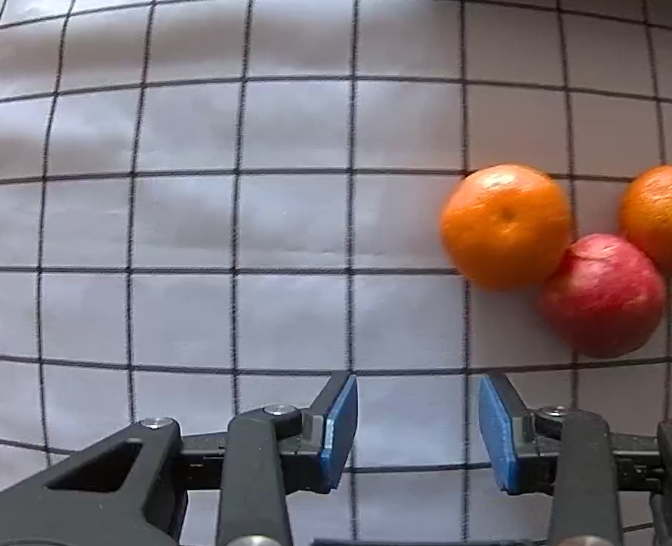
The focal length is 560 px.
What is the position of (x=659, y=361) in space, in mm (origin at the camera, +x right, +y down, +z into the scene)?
(125, 36, 192)

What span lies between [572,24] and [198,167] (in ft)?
0.517

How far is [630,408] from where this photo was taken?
0.191 meters

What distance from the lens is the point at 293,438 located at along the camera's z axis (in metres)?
0.108

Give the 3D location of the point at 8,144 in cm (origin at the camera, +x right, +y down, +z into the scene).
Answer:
(-14.0, -5.2, 20.5)

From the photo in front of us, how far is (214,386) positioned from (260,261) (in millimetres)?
48

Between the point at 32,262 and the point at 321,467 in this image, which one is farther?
the point at 32,262

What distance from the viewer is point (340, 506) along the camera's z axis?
19.5 centimetres

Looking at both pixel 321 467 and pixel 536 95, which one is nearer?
pixel 321 467

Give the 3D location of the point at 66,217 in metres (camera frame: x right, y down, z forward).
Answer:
(-0.107, -0.021, 0.203)

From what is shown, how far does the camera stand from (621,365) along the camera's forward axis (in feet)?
0.630

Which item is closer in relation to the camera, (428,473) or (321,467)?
(321,467)

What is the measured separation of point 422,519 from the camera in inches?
7.62

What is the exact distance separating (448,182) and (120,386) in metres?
0.144

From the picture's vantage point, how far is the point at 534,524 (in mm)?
191

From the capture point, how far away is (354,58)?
7.88 inches

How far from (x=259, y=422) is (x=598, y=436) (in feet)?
0.198

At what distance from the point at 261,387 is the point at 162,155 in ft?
0.303

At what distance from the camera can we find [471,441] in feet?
0.636

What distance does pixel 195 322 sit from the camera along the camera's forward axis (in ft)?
0.654

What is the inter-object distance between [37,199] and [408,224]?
0.485ft
